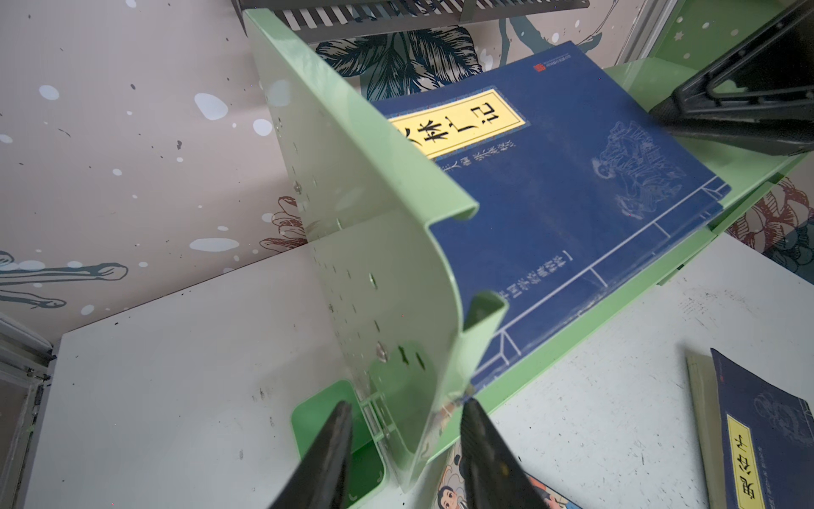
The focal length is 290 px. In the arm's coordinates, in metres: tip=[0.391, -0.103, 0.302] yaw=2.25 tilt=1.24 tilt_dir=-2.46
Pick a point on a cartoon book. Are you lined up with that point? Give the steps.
Cartoon book: at (450, 493)
Where the gripper would land if lowered straight down: (401, 505)
Gap right in the picture ~ 0.050 m
Gap up in the picture ~ 0.006 m
Picture right, in the arm's axes = (cos(yaw), sin(yaw)) = (cos(2.25), sin(2.25)) = (-0.628, 0.778)
Picture up, in the arm's axes = (-sin(yaw), cos(yaw)) = (-0.778, -0.628)
Move = gap right * picture right + gap up * picture up = 0.050 * (-0.628, 0.778) + 0.006 * (-0.778, -0.628) = (-0.036, 0.035) m
New position = tip + move = (0.391, -0.103) + (-0.036, 0.035) = (0.355, -0.068) m
Length of the move = sqrt((-0.036)**2 + 0.035**2) = 0.050 m
Lined up (within 0.02 m)? 0.050 >= 0.02, so no
